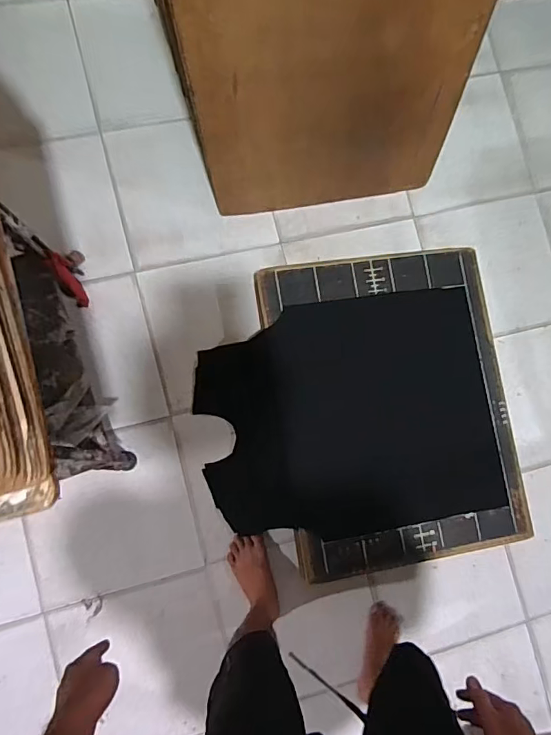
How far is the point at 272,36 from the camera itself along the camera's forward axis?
0.946 m

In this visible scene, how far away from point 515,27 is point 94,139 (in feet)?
4.243

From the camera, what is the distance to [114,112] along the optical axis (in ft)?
4.831

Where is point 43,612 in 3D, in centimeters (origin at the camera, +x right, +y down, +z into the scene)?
(-55.7, 61.4, 120.9)

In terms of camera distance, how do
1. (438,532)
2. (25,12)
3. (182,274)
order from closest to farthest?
1. (438,532)
2. (182,274)
3. (25,12)

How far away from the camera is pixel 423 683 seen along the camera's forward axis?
2.393 ft

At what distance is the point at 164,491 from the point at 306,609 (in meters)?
0.481

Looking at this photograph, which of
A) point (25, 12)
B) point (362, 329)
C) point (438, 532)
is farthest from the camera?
point (25, 12)

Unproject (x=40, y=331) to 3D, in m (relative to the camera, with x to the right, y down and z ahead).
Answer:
(-0.491, -0.062, 1.136)

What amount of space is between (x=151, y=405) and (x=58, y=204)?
0.600 metres

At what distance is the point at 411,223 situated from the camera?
4.629ft

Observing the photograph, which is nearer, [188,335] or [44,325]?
[44,325]

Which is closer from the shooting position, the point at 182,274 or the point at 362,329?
the point at 362,329

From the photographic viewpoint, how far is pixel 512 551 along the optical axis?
1.209 metres

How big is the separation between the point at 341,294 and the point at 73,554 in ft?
3.081

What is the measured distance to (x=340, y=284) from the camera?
126.5cm

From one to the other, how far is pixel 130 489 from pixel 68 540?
0.186m

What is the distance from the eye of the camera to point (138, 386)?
132.3 cm

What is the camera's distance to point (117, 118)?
1.469m

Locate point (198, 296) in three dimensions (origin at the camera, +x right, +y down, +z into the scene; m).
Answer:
(-0.193, -0.177, 1.377)

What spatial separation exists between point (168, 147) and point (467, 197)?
89.2cm

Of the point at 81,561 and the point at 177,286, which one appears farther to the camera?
the point at 177,286

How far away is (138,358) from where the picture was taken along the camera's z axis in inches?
52.78
